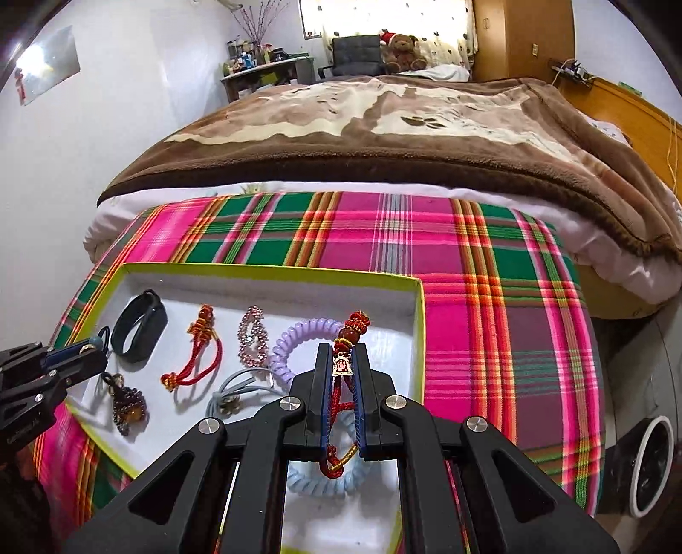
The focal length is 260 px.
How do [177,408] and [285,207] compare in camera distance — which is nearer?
[177,408]

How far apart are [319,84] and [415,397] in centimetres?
171.8

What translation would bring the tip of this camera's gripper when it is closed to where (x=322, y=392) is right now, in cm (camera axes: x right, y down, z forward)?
(-0.6, -0.2, -4.9)

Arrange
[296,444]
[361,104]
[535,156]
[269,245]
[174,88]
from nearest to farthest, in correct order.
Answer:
[296,444] → [269,245] → [535,156] → [361,104] → [174,88]

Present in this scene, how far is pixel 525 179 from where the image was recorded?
0.944 ft

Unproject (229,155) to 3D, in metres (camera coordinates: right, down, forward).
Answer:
(-0.209, -0.250, 0.424)

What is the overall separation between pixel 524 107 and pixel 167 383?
4.896 feet

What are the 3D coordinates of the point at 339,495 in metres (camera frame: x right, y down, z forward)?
(0.000, 0.105, 0.101)

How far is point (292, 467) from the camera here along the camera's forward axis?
110 mm

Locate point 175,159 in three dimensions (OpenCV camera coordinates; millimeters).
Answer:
(-434, -338, 538)

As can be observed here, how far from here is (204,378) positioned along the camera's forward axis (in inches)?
5.94

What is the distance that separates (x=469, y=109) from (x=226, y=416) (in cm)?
110.3

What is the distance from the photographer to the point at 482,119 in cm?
65.5

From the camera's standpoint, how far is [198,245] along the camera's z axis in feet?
0.81

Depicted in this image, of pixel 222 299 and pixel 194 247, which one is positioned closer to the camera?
pixel 222 299

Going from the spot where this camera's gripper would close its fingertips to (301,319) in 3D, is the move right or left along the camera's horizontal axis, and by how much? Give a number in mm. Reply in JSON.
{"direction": "left", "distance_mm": 26}

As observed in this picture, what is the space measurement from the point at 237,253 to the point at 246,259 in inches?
0.54

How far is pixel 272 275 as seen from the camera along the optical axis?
168 millimetres

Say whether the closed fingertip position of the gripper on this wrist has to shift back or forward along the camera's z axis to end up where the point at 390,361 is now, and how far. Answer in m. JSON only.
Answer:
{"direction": "forward", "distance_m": 0.019}

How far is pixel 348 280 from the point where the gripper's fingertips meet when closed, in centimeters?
4.9

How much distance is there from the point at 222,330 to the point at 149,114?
6.041 feet

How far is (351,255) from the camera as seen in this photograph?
0.678 feet

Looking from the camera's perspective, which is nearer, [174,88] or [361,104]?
[361,104]

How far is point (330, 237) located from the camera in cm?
22.3

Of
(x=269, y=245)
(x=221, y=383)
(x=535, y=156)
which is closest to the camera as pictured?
(x=221, y=383)

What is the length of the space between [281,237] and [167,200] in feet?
1.26

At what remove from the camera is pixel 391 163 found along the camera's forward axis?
1.134 feet
